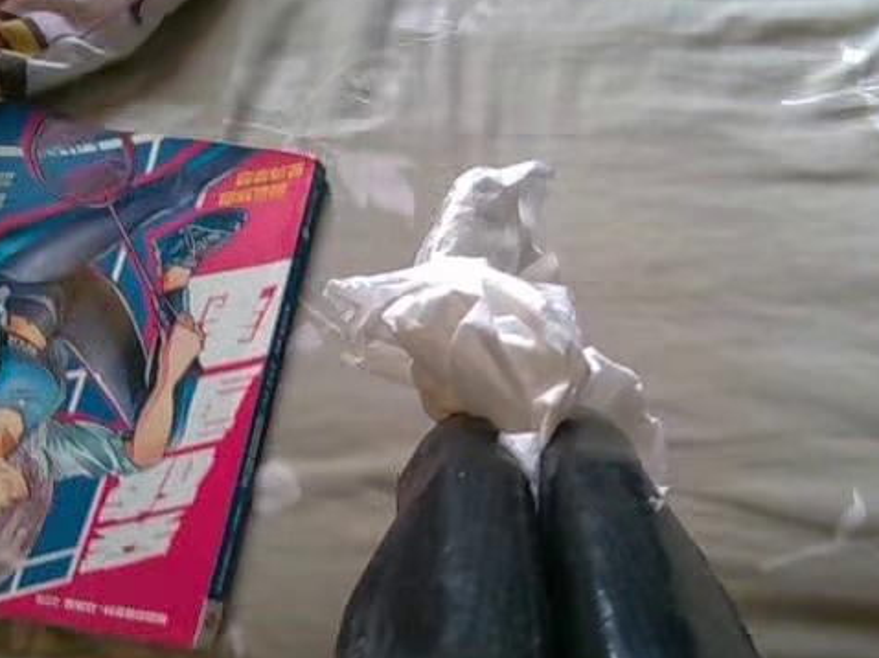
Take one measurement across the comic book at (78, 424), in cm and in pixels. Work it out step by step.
Real span ≈ 20.6 cm
Edges: (45, 621), (129, 134)
Apparent span = √((129 − 45)² + (621 − 134)²) = 494 px
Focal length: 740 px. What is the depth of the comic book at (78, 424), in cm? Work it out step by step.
Depth = focal length × real span / apparent span = 740 × 20.6 / 494 = 30.9 cm
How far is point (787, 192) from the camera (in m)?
0.336
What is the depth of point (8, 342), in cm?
28.8
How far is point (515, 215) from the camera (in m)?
0.118
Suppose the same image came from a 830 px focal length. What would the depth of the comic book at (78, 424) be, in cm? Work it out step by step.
Depth = focal length × real span / apparent span = 830 × 20.6 / 494 = 34.6 cm
